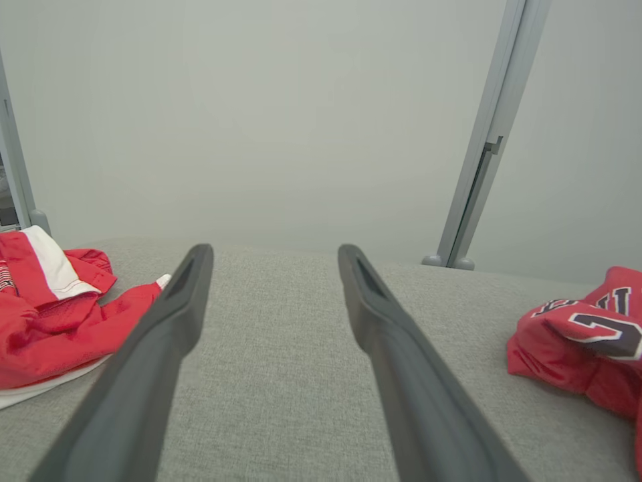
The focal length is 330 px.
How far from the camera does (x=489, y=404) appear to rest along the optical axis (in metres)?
0.245

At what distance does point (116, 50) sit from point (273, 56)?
0.309m

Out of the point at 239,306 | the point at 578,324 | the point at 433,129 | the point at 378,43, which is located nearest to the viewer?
the point at 578,324

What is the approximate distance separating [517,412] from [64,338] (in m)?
0.330

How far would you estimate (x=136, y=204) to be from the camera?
717 mm

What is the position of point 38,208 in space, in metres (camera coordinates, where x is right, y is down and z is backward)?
(-0.703, -0.080, -0.731)

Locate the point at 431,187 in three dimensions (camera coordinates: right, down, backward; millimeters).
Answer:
(220, -106, -678)

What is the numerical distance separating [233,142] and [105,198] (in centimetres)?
34.8

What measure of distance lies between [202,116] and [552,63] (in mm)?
636

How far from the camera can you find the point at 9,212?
1.070m

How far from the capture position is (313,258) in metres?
0.424

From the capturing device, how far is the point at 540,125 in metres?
0.623

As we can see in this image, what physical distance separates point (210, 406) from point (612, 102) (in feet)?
2.585

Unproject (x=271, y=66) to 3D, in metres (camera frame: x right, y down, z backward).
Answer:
(-0.090, -0.322, -0.588)

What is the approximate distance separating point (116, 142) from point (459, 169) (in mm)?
713

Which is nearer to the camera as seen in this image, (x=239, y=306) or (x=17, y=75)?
(x=239, y=306)

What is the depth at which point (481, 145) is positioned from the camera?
64.5cm

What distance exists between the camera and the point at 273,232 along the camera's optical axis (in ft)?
2.407

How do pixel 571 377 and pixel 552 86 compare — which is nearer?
pixel 571 377

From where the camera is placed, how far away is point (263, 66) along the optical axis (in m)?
0.588

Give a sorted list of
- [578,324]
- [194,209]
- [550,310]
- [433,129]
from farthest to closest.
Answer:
[194,209] > [433,129] > [550,310] > [578,324]

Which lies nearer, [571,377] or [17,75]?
[571,377]

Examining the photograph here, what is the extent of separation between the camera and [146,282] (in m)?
0.335
